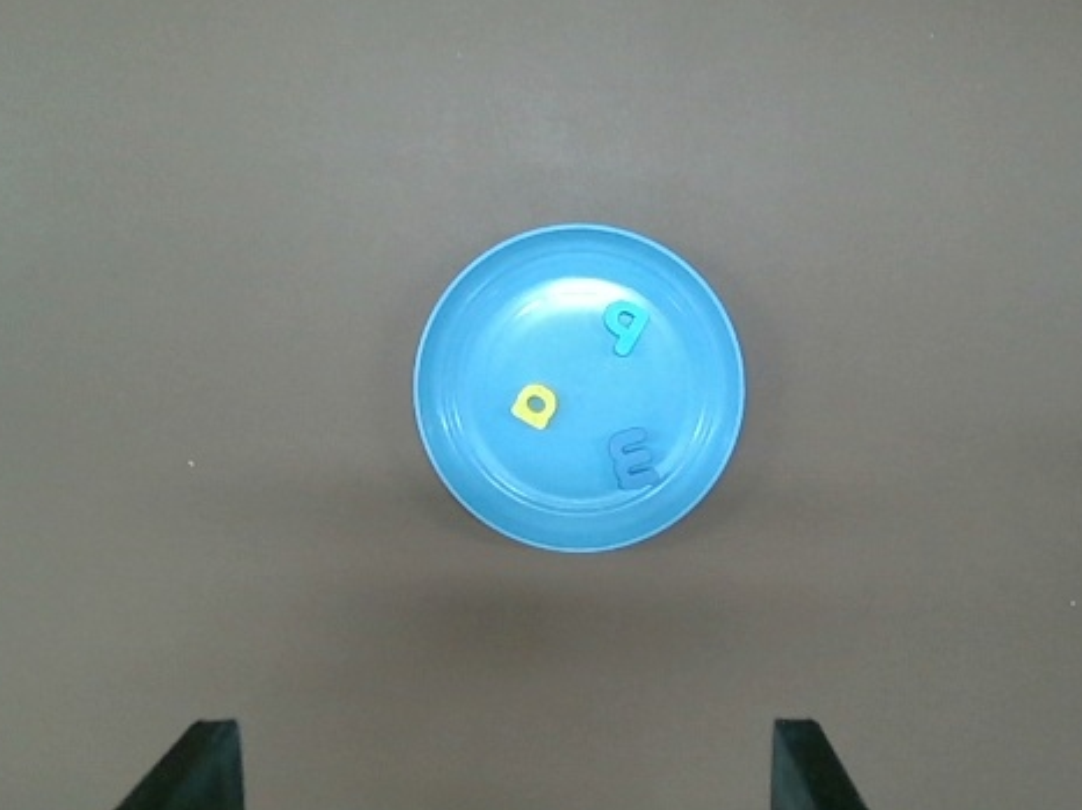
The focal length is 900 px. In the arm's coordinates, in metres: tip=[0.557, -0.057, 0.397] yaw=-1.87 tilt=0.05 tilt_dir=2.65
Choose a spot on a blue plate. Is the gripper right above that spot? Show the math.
Blue plate: pixel (576, 360)
Going straight down, the gripper lands at: (557, 408)
Gap right in the picture ~ 0.013 m
Gap up in the picture ~ 0.029 m
Picture right, in the arm's axes = (cos(yaw), sin(yaw)) = (cos(-1.87), sin(-1.87)) = (-0.295, -0.956)
Picture up, in the arm's axes = (-sin(yaw), cos(yaw)) = (0.956, -0.295)
Move = gap right * picture right + gap up * picture up = 0.013 * (-0.295, -0.956) + 0.029 * (0.956, -0.295) = (0.024, -0.021) m
Target = tip + move = (0.557, -0.057) + (0.024, -0.021) = (0.581, -0.078) m
Length of the move = sqrt(0.024**2 + (-0.021)**2) = 0.032 m
Lined up (within 0.02 m)? 0.032 >= 0.02, so no
